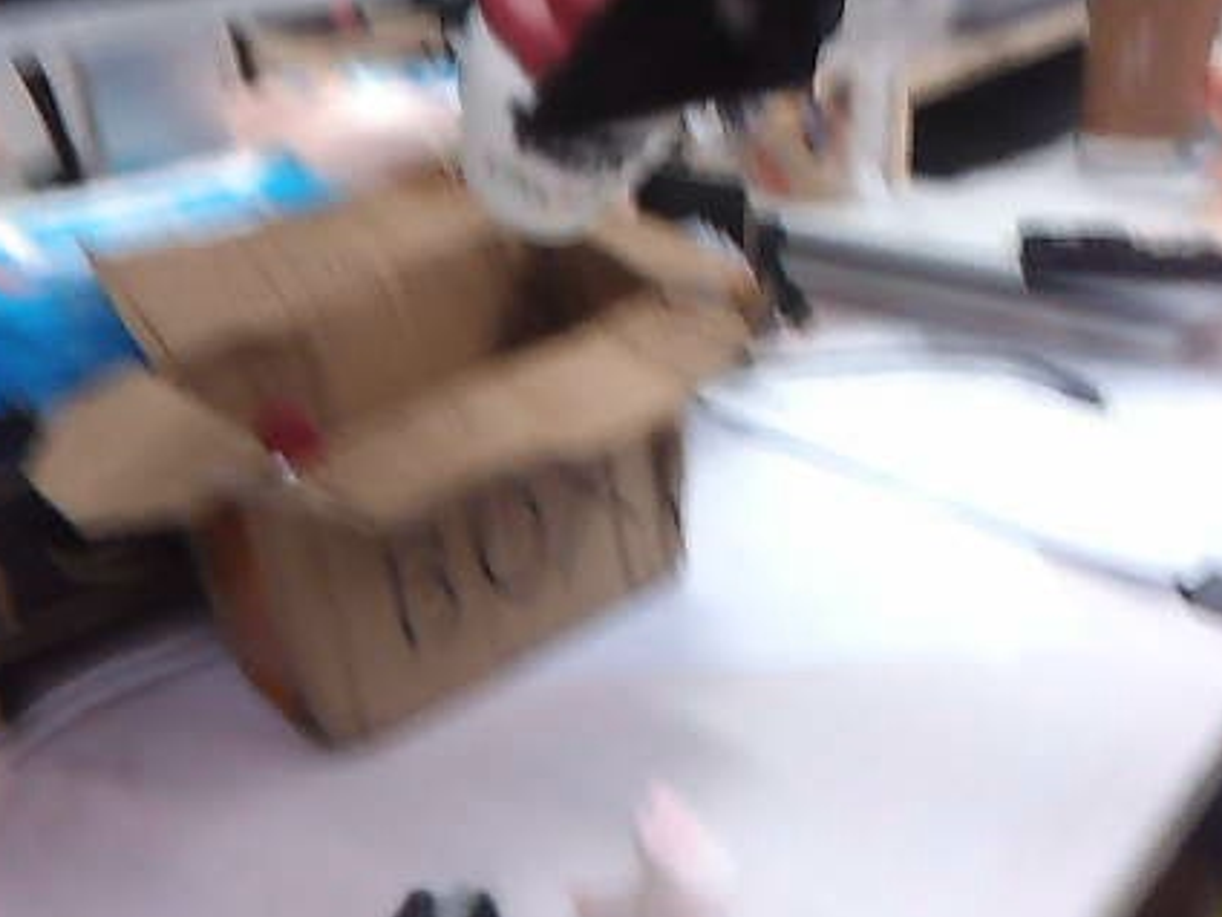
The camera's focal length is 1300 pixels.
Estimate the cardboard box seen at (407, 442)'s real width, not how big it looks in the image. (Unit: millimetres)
237 mm.

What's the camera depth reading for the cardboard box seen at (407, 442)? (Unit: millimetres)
432 mm.

